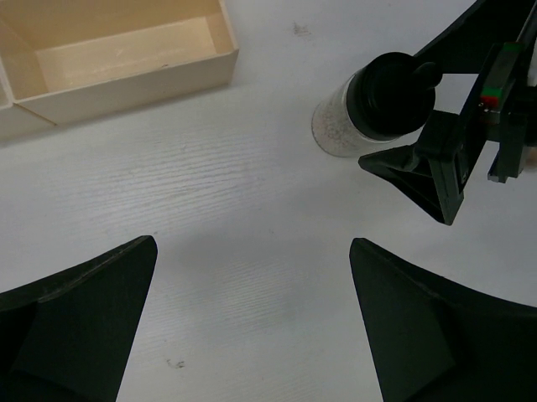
> In this image, is the light wooden tray at (82, 59) less than 50 cm from the tips of the fingers?
A: Yes
B: No
A
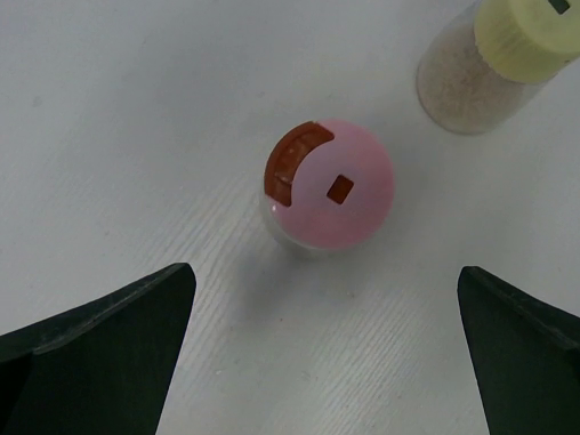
> In this image, is the wider jar at (554, 8) less than 10 cm from the tips of the fingers?
A: Yes
B: No
B
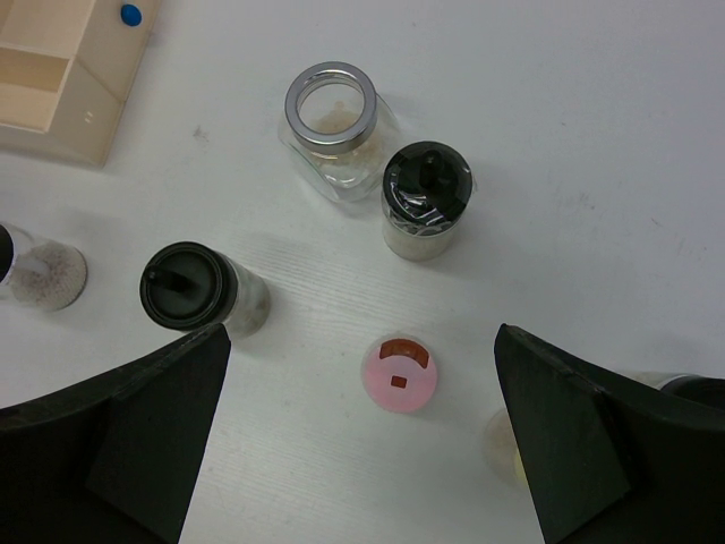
> In this image, is the wider jar at (338, 127) less than 30 cm from the tips of the fingers?
A: Yes
B: No
A
